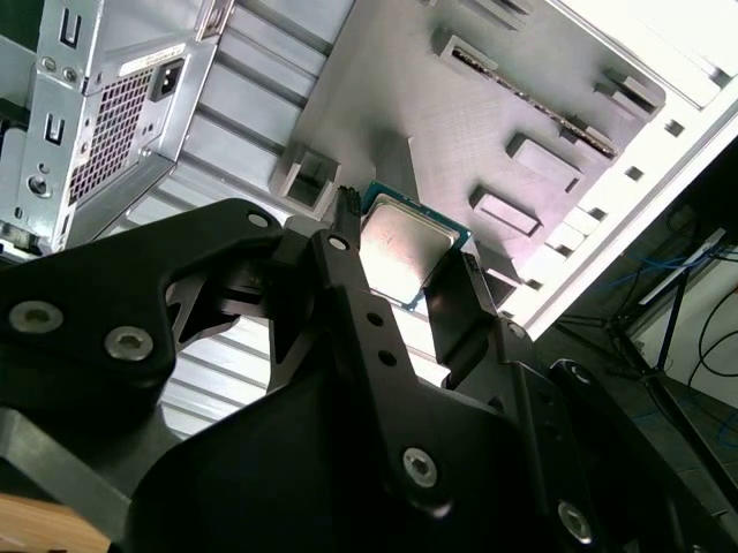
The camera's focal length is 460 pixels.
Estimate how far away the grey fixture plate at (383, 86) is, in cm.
33.5
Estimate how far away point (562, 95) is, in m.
0.313
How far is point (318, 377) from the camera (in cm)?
8.0
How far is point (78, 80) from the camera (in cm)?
15.5
